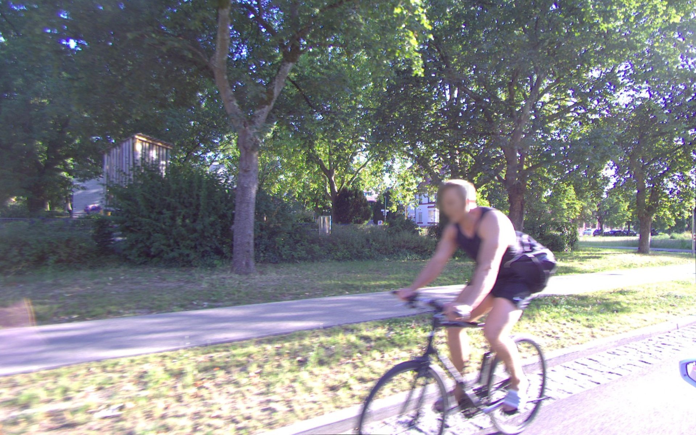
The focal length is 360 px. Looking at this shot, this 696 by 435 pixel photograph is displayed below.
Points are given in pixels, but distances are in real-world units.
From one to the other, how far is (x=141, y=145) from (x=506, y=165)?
13252 millimetres

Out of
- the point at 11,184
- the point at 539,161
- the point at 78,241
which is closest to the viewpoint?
the point at 78,241

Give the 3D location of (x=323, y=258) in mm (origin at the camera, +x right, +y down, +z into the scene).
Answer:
(-788, 1084, 10479)

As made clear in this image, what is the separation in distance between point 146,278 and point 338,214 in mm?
26751

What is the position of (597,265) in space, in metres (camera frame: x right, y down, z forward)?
(8.27, 1.48, 11.98)

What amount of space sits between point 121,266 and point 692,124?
20.0m

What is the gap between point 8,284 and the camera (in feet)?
19.9

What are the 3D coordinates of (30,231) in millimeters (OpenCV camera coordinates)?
(-6902, 241, 7702)

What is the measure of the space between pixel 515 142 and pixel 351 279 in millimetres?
7444

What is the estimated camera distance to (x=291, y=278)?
293 inches

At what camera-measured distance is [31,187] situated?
2263cm

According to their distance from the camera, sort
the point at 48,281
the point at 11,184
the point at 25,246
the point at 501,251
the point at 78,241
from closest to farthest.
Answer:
the point at 501,251 < the point at 48,281 < the point at 25,246 < the point at 78,241 < the point at 11,184

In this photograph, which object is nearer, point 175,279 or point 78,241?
point 175,279

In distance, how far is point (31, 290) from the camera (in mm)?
5735

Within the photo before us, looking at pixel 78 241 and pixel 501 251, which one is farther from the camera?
pixel 78 241

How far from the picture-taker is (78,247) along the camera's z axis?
799cm

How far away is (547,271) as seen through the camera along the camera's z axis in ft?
8.50

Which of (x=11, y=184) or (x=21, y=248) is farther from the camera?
(x=11, y=184)

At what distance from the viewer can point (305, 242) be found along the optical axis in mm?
11055

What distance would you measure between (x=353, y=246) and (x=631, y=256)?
1192 cm

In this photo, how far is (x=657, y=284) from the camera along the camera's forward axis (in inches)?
340

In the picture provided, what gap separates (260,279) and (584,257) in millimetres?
12348

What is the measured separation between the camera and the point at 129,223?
8594mm
